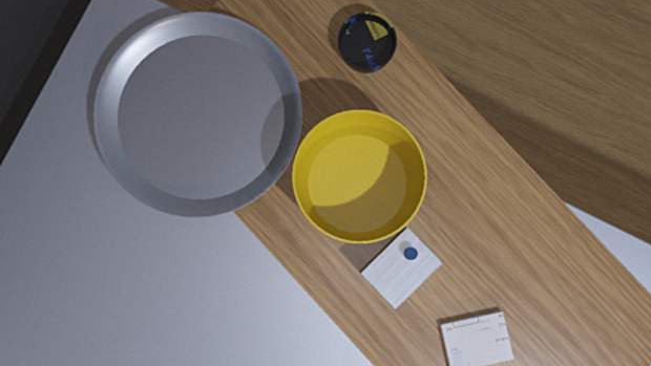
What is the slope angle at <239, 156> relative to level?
0 deg
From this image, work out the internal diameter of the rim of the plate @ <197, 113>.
0.23 m
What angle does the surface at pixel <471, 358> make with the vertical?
90 deg
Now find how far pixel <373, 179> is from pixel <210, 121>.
0.20 m
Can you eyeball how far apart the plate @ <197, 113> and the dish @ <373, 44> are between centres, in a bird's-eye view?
0.21 m
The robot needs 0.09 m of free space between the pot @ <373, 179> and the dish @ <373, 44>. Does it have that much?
no
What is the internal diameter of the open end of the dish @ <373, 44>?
0.06 m
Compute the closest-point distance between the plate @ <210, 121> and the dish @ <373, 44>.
0.06 m
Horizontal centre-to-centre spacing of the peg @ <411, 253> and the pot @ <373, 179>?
0.10 m
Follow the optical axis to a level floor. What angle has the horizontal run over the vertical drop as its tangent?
6 deg
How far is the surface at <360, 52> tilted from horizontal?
0 deg
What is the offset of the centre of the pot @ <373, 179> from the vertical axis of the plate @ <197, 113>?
0.19 m
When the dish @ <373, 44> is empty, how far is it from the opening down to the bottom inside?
0.02 m
